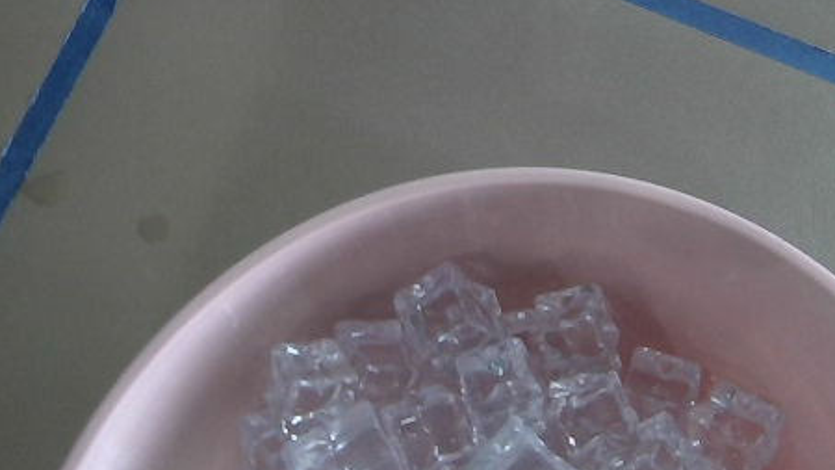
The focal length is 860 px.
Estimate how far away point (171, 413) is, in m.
0.193
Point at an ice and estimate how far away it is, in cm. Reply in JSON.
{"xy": [659, 379], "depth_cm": 23.1}
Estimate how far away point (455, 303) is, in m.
0.229
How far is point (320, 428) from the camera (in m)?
0.215
